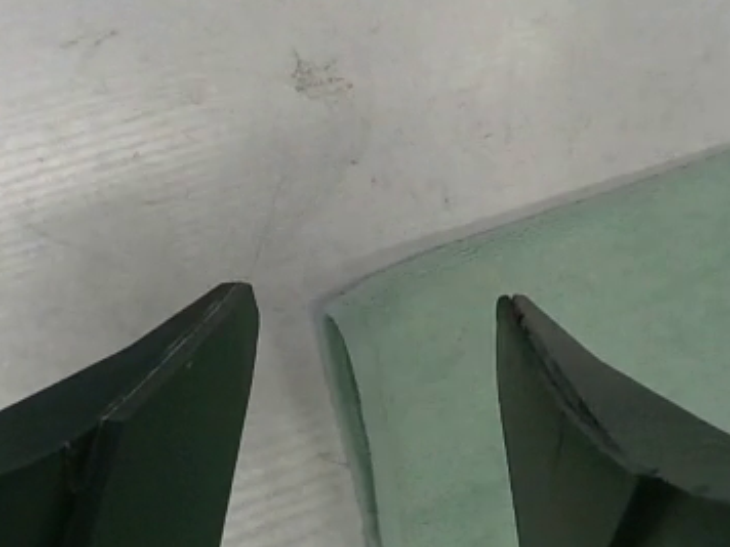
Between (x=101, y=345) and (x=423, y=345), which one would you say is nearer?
(x=101, y=345)

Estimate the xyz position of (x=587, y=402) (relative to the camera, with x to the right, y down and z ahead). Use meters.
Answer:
(0.025, 0.015, 0.091)

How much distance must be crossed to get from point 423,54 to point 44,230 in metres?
0.125

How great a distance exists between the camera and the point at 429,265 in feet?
0.846

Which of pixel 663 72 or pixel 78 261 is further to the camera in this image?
pixel 663 72

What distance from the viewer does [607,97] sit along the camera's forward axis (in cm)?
27.5

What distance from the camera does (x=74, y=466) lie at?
7.6cm

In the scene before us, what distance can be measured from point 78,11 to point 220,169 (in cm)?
5.8

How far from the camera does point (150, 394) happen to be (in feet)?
0.315

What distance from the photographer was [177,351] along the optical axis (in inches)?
4.36

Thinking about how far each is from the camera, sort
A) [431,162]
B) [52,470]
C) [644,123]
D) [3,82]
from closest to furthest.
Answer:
[52,470] < [3,82] < [431,162] < [644,123]

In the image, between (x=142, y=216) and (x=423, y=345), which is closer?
(x=142, y=216)

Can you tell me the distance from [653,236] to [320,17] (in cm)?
14.0

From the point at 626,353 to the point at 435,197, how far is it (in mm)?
90

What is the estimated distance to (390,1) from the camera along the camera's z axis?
249 millimetres

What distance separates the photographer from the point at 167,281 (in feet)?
0.766

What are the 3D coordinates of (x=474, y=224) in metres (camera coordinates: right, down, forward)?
(0.036, -0.016, 0.262)

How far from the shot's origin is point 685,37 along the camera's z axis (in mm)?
284

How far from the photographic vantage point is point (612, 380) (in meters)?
0.100

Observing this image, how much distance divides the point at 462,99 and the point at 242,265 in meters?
0.088

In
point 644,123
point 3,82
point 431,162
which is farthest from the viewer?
point 644,123

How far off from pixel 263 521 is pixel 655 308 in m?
0.152

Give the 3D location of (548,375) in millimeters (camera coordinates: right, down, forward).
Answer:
(23, 13, 101)
